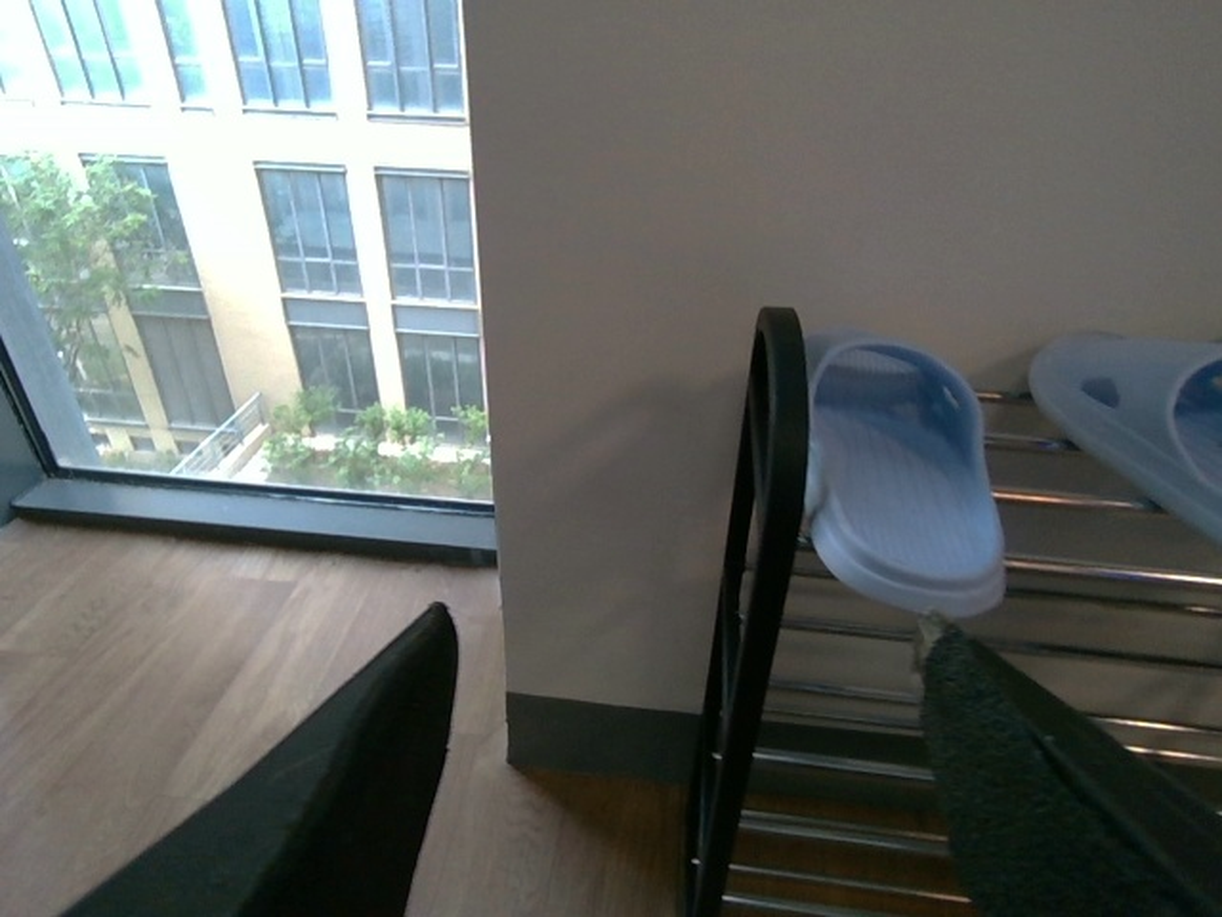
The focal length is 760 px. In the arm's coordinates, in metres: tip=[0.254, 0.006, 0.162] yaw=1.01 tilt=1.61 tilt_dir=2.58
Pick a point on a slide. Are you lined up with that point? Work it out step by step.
Slide: at (898, 480)
Going straight down, the gripper lands: below the image
Offset right in the image: about 0.132 m
Offset up in the image: about 0.237 m
Image right, in the arm's axes = (cos(yaw), sin(yaw)) = (cos(1.01), sin(1.01)) = (0.532, 0.847)
Image up, in the arm's axes = (-sin(yaw), cos(yaw)) = (-0.847, 0.532)
Move = offset right * image right + offset up * image up = 0.132 * (0.532, 0.847) + 0.237 * (-0.847, 0.532) = (-0.131, 0.238) m
Target = tip + move = (0.254, 0.006) + (-0.131, 0.238) = (0.123, 0.244) m
Distance to move = sqrt((-0.131)^2 + 0.238^2) = 0.272 m
Lined up (within 0.02 m)? 0.272 >= 0.02, so no
